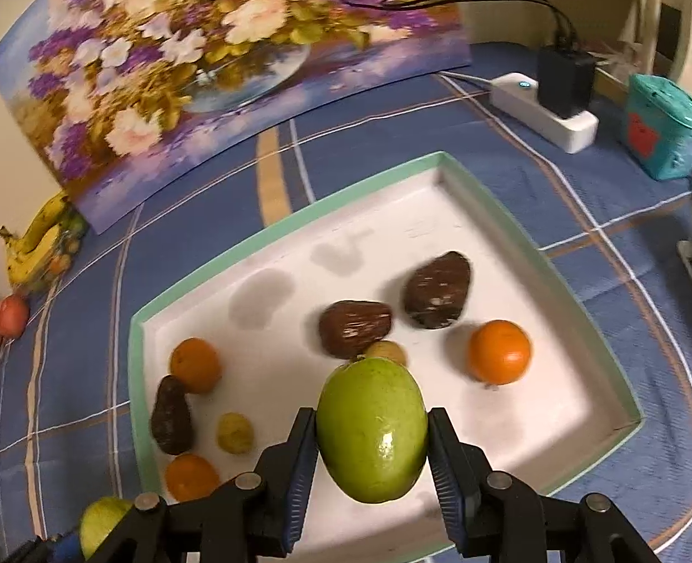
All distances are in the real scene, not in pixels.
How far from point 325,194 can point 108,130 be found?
324 mm

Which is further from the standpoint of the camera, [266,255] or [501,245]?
[266,255]

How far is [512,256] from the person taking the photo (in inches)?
7.99

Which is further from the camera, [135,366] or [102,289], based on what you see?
[102,289]

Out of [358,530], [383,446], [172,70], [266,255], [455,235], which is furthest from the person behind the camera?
[172,70]

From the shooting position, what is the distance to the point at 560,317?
17.1cm

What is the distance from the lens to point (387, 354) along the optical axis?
0.175m

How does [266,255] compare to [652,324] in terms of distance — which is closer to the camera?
[652,324]

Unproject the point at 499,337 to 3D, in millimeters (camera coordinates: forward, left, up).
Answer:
(156, -76, -26)

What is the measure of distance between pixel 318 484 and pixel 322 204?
18.8 centimetres

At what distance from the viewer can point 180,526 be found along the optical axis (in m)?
0.057

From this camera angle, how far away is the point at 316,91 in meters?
0.372

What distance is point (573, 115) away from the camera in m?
0.233

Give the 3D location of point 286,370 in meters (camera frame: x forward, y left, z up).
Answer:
(0.212, 0.039, -0.057)

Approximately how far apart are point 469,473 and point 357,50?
426 mm

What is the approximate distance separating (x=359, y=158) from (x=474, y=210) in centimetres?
12.2

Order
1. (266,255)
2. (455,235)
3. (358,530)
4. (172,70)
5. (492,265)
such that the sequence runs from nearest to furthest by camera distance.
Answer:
(358,530) → (492,265) → (455,235) → (266,255) → (172,70)

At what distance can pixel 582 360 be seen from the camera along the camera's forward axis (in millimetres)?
157

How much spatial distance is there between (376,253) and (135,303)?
24.5 cm

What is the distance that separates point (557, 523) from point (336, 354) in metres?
0.149

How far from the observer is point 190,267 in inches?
11.52

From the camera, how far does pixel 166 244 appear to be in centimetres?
32.6

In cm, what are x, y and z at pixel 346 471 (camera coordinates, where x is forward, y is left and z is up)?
(9.0, 0.0, -5.6)
